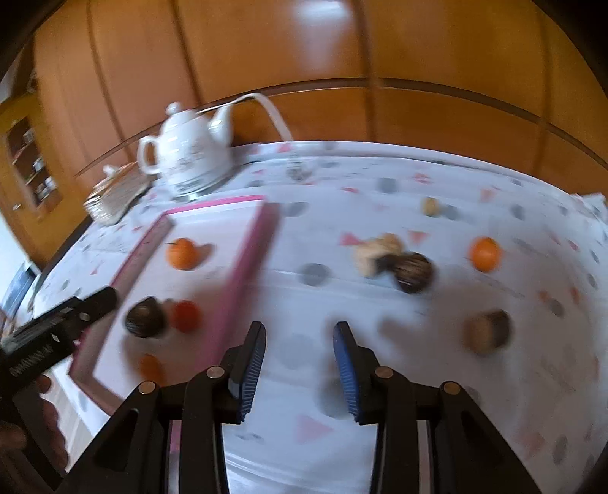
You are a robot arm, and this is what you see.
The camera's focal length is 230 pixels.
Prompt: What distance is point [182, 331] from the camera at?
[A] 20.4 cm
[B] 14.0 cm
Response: [A] 20.4 cm

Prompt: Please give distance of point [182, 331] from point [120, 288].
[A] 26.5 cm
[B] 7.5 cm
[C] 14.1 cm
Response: [C] 14.1 cm

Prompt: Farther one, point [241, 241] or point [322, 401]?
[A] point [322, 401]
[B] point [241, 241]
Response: [B] point [241, 241]

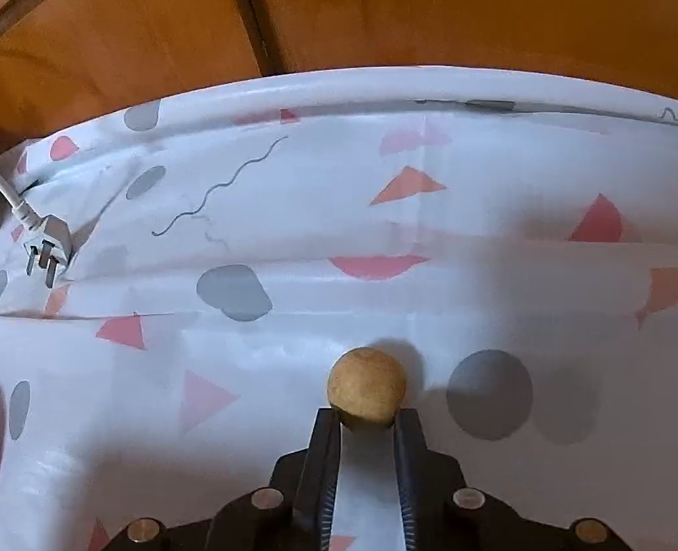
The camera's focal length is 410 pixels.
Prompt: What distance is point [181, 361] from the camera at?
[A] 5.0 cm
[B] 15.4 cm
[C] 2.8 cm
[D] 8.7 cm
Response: [B] 15.4 cm

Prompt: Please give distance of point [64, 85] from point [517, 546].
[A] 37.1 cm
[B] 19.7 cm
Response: [A] 37.1 cm

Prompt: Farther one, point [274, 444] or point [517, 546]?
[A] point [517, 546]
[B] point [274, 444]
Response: [B] point [274, 444]

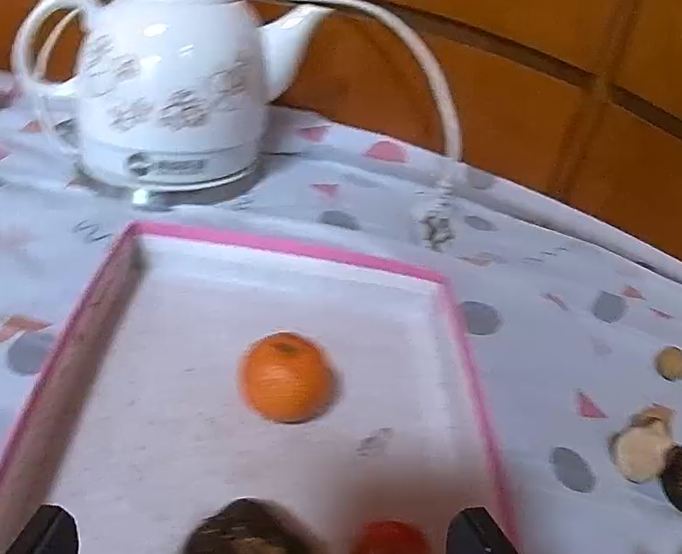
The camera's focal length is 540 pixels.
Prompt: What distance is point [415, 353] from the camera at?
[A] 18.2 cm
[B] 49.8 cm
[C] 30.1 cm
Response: [C] 30.1 cm

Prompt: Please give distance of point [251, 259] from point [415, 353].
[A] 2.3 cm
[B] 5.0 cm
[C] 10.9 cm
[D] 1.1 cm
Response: [C] 10.9 cm

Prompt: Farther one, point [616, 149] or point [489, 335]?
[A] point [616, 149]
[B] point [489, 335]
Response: [A] point [616, 149]

